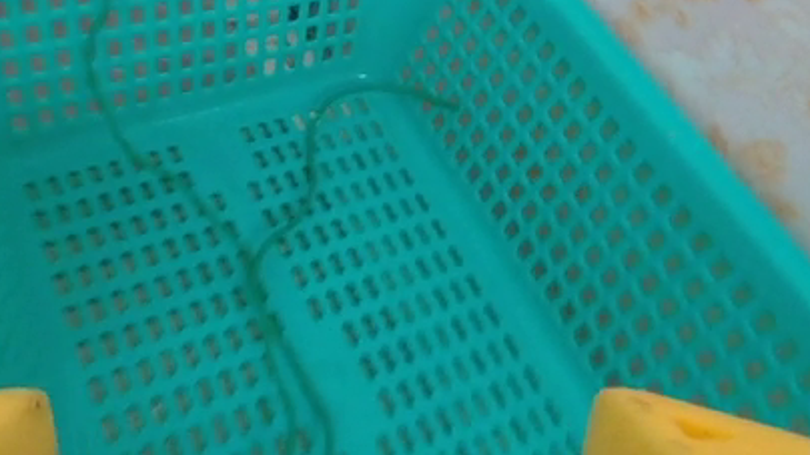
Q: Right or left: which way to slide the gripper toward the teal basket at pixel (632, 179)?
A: right
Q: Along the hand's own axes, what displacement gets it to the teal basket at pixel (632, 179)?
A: right: 4.6 in, down: 2.8 in, forward: 7.4 in
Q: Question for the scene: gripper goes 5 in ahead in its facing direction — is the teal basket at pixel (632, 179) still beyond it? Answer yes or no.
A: yes
